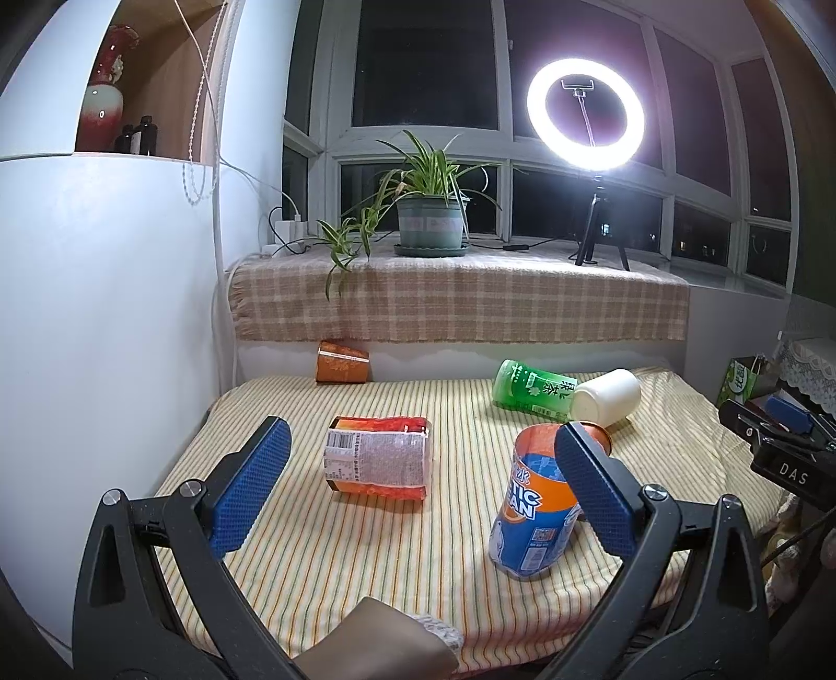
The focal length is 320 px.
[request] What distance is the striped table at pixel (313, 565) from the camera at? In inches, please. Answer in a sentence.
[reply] Looking through the camera, the striped table at pixel (313, 565) is about 8.2in away.
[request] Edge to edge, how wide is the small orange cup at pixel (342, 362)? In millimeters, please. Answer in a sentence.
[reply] Edge to edge, the small orange cup at pixel (342, 362) spans 86mm.
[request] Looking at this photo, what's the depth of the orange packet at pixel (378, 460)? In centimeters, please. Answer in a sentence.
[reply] The estimated depth of the orange packet at pixel (378, 460) from the camera is 26.5cm.
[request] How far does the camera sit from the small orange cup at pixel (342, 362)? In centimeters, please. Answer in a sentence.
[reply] From the lens, the small orange cup at pixel (342, 362) is about 50.4cm away.
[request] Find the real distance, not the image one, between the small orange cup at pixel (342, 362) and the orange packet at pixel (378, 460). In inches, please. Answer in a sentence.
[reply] The real-world distance between the small orange cup at pixel (342, 362) and the orange packet at pixel (378, 460) is approximately 10.3in.
